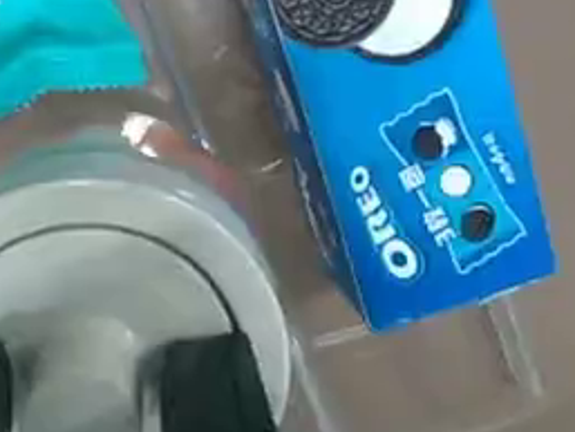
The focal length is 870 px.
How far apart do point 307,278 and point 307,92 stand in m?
0.121

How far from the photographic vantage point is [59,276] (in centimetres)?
15.6

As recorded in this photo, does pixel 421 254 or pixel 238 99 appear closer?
pixel 421 254

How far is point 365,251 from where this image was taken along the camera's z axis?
0.889ft

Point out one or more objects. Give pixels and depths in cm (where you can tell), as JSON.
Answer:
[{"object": "metal lid", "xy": [72, 283], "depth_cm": 15.7}, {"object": "glass cookie jar", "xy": [137, 160]}, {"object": "blue cookie box", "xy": [374, 5], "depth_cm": 25.0}]

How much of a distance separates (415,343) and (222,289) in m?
0.223

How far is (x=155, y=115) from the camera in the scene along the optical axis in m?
0.326

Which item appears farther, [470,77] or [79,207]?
[470,77]

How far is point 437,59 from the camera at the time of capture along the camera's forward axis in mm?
258

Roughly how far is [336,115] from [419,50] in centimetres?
3.0

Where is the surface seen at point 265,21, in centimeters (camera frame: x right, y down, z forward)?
(-0.7, -5.9, 26.2)

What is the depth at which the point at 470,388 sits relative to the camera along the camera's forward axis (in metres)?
0.389

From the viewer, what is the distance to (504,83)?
264 mm

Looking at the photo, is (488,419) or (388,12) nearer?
(388,12)

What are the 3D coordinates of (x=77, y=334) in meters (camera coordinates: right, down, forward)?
(-0.038, 0.021, 0.157)

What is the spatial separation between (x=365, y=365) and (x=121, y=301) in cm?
23.0

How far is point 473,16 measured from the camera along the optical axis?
25.6cm

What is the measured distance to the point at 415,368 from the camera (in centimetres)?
38.1
